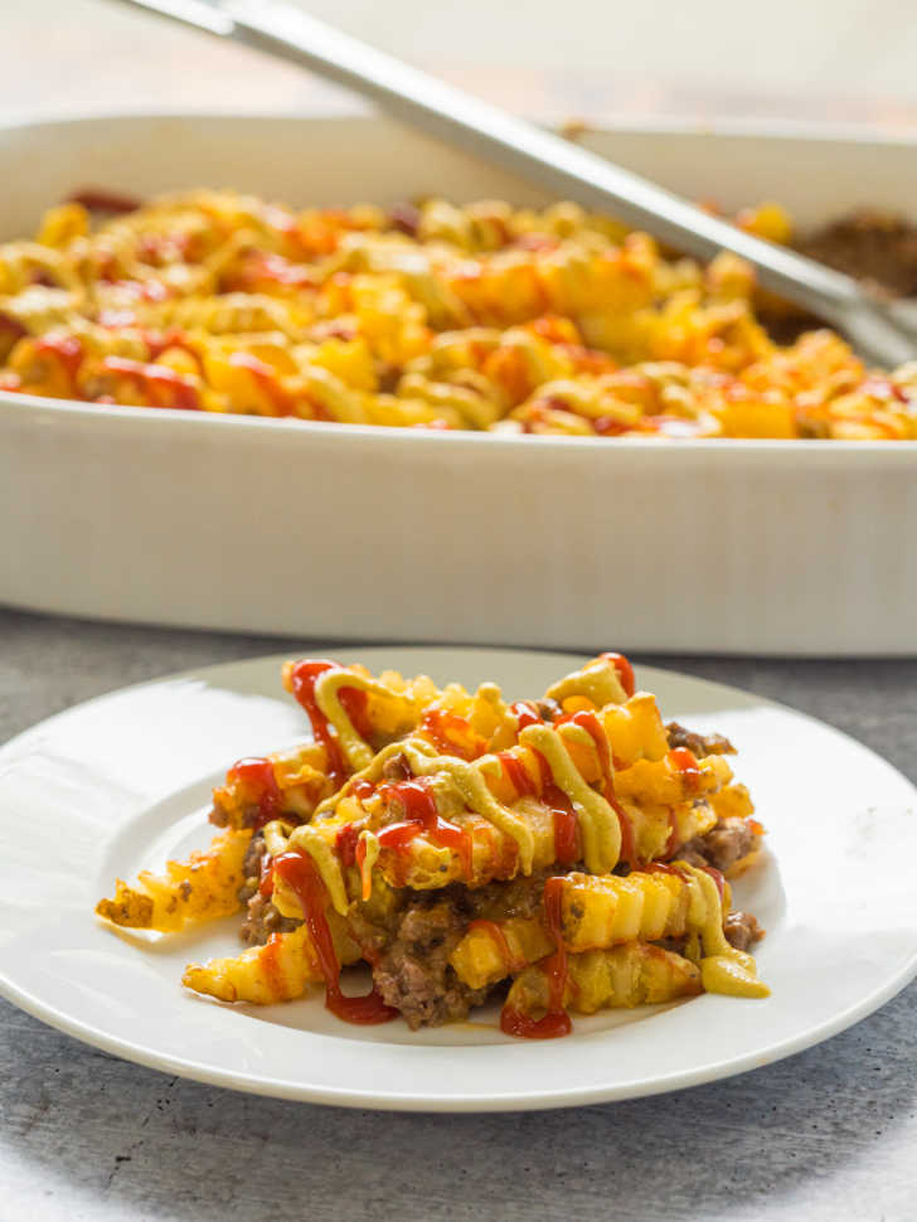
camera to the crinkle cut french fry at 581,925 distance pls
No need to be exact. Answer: Approx. 23 in
